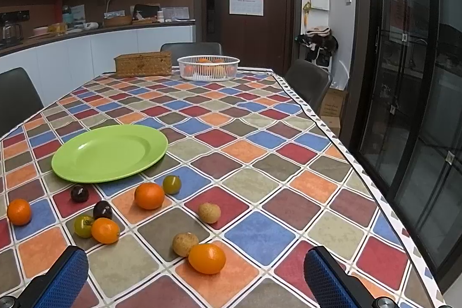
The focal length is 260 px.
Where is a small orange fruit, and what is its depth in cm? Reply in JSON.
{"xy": [148, 196], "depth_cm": 33.1}
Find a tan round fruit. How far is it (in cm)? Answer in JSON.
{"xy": [184, 241], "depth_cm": 27.0}
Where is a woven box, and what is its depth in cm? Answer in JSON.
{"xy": [155, 63], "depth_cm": 108.4}
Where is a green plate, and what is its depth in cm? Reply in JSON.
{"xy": [108, 154], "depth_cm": 47.7}
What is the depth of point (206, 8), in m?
2.16
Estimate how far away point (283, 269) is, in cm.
26.1
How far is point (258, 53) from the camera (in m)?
2.39
